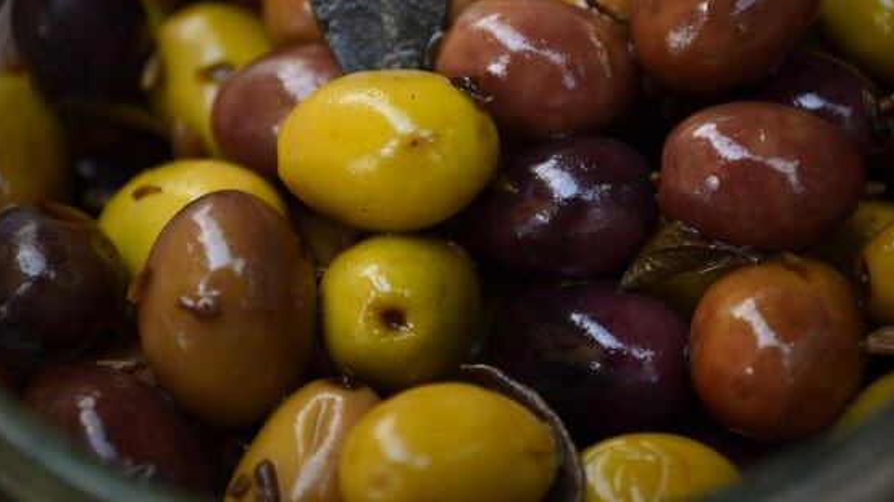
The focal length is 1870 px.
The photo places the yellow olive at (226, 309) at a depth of 7 in.
